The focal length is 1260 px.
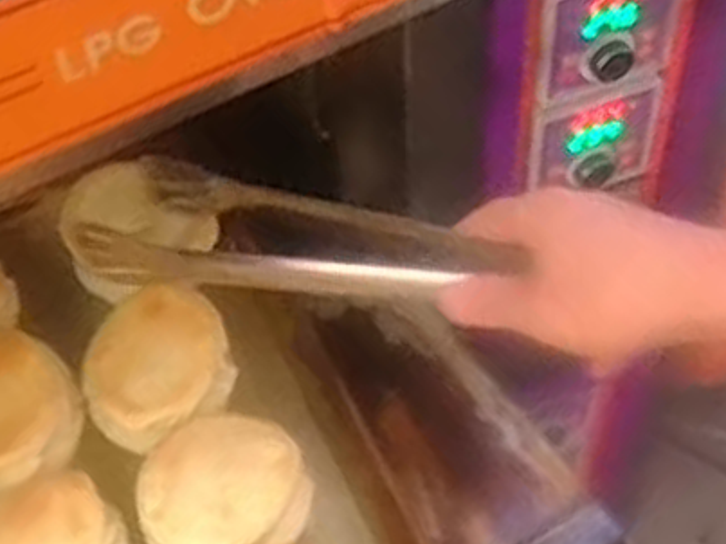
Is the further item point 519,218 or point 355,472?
point 355,472

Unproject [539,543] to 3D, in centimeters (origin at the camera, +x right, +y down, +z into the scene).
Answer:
(10.8, 16.5, 77.7)

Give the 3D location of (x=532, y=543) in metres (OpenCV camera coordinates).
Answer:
(0.103, 0.166, 0.777)

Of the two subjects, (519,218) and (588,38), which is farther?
(588,38)

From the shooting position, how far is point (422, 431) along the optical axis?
812 mm

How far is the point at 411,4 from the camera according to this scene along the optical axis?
0.66 meters

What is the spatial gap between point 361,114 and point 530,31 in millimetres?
157

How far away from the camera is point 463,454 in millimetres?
810

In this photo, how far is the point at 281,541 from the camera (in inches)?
28.88

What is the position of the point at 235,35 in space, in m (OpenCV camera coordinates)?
(-0.061, -0.114, 0.597)

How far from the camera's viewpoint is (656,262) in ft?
1.79

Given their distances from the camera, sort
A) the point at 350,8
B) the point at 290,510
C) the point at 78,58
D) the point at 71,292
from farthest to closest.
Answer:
1. the point at 71,292
2. the point at 290,510
3. the point at 350,8
4. the point at 78,58

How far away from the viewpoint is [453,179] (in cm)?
84.6

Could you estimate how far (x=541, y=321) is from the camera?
0.57 metres

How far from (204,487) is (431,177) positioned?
0.841ft

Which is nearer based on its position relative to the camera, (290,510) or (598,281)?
(598,281)

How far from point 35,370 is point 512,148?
0.35 metres

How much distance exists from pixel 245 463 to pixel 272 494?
0.086ft

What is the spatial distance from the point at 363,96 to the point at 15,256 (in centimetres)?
27.2

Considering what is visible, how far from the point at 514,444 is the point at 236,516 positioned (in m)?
0.19

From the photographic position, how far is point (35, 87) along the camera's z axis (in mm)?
550

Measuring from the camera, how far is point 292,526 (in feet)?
2.45

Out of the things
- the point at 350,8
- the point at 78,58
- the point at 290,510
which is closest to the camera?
the point at 78,58
